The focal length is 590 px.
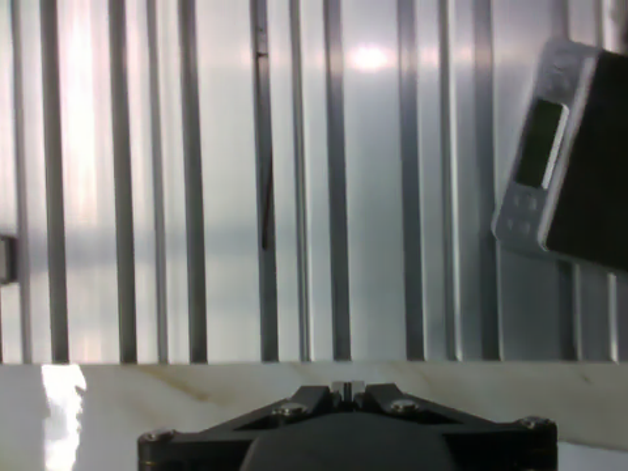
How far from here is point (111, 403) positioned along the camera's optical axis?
34.1 cm

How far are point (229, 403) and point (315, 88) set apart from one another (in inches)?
7.04

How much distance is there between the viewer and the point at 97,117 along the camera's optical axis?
0.34 m

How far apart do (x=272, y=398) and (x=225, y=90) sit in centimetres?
17.0

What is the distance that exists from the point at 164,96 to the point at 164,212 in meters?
0.06

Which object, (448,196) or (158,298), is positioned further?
(158,298)

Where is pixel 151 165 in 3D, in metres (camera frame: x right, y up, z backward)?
(-0.090, 0.039, -0.337)

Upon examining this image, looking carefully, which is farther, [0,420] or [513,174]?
[0,420]

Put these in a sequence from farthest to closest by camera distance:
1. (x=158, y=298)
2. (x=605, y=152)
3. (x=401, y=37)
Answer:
1. (x=158, y=298)
2. (x=401, y=37)
3. (x=605, y=152)

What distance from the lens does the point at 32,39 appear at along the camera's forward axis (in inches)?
13.56

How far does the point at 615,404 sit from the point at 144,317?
0.843 ft

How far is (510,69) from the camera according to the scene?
30.4cm

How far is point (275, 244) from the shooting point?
0.33 metres

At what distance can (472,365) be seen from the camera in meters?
0.31

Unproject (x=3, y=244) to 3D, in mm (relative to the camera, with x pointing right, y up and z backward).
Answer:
(-172, -5, -345)

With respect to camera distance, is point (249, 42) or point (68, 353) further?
point (68, 353)

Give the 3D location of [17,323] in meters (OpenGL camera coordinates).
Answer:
(-0.168, -0.050, -0.352)

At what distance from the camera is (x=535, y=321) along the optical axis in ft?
1.00

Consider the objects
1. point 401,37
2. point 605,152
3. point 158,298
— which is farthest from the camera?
point 158,298

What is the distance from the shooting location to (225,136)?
329mm

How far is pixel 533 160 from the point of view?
11.49 inches

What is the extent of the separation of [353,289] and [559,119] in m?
0.14

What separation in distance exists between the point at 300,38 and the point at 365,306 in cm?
15.0
